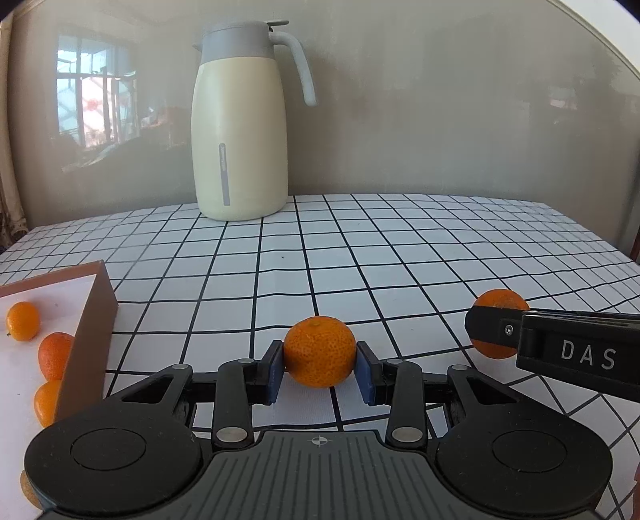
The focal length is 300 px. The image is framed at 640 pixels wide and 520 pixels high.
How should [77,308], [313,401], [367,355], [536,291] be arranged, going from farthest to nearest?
[536,291]
[77,308]
[313,401]
[367,355]

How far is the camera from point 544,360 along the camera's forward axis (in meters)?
0.078

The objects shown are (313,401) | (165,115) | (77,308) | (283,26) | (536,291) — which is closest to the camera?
(313,401)

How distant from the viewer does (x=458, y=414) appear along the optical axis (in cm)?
7.3

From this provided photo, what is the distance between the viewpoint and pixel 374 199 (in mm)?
459

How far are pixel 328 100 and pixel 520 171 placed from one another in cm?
43.9

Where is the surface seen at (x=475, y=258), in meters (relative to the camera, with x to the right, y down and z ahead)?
(0.172, -0.020, 0.300)

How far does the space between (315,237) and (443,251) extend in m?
0.144

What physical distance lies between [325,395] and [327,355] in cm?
4.1

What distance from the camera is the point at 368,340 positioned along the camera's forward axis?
0.197 meters

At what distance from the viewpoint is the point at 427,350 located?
187 millimetres

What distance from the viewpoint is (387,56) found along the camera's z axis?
0.396 metres

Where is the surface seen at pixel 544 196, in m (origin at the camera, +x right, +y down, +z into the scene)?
(0.542, -0.193, 0.556)

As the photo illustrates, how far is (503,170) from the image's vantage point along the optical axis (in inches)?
20.37

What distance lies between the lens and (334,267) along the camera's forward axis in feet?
0.915

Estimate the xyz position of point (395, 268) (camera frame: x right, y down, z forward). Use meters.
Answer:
(0.072, -0.007, 0.280)

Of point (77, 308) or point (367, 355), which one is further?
point (77, 308)

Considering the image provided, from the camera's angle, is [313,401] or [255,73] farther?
[255,73]

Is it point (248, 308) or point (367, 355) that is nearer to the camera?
point (367, 355)

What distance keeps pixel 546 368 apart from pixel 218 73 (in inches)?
15.70

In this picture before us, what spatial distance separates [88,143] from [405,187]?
0.606 meters

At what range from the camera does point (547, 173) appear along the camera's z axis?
0.528 meters

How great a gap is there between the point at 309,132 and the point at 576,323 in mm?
471
